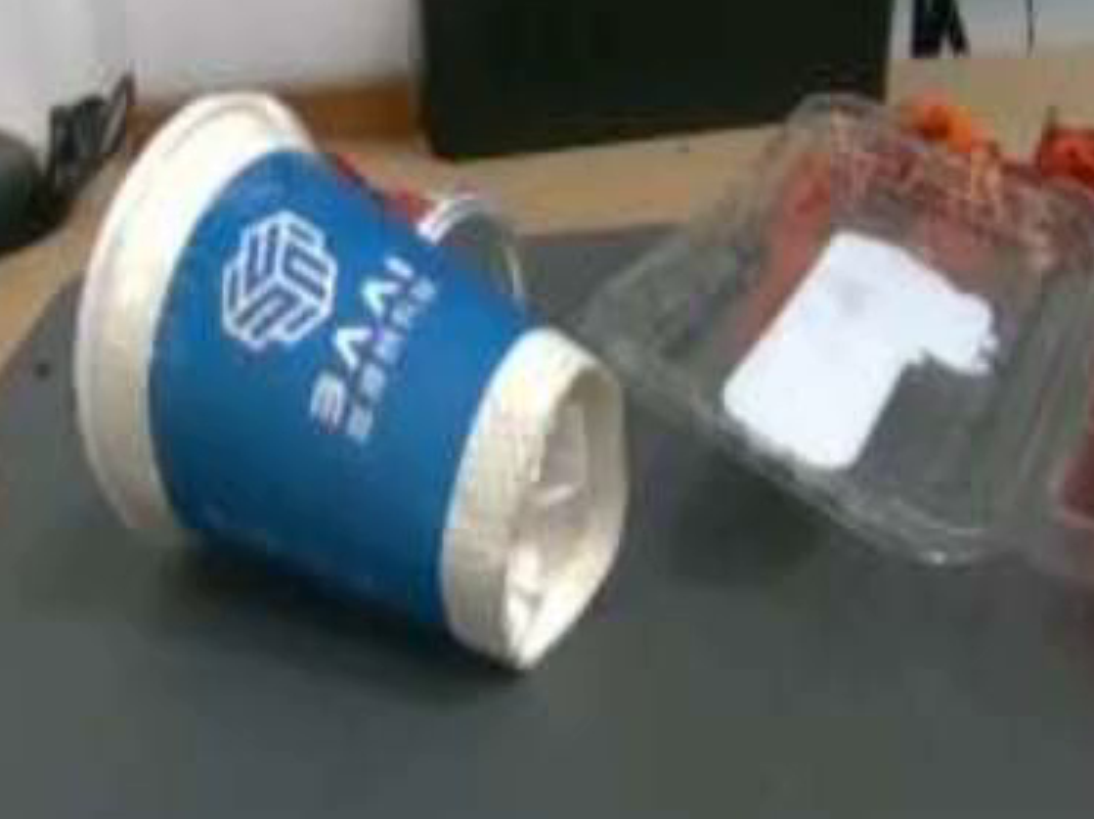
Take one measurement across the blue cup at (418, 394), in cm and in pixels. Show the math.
Physical size ≈ 13.3 cm
Edge pixels: (89, 275), (630, 472)
Size in pixels = √((630 − 89)² + (472 − 275)²) = 576 px
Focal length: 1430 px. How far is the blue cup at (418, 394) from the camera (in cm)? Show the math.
Distance = focal length × physical size / size in pixels = 1430 × 13.3 / 576 = 33.0 cm
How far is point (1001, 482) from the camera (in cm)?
31.6
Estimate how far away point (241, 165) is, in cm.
34.3
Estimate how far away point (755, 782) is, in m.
0.287
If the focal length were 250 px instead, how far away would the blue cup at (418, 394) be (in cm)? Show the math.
Distance = focal length × physical size / size in pixels = 250 × 13.3 / 576 = 5.8 cm
